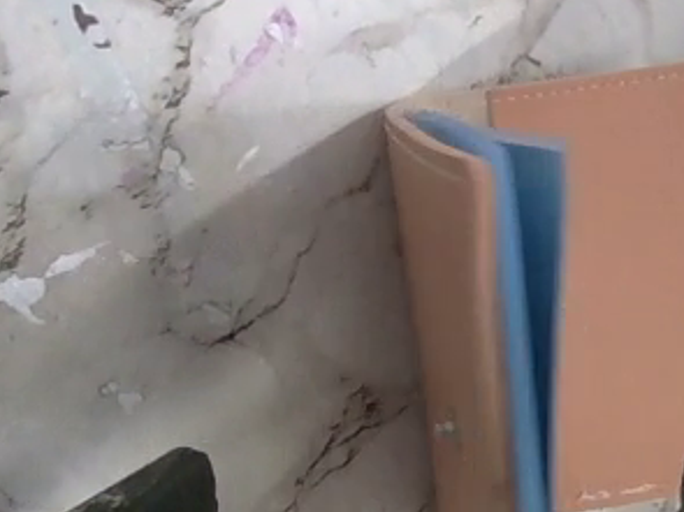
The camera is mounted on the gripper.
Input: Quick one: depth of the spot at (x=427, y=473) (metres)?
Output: 0.24 metres
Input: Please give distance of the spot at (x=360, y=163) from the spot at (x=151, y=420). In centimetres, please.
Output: 7 centimetres
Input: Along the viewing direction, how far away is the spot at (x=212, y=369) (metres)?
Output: 0.20 metres
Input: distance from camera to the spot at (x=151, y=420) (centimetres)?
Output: 19 centimetres
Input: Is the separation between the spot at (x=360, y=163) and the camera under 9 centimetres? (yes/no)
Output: no
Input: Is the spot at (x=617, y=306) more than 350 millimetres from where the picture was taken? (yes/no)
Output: no
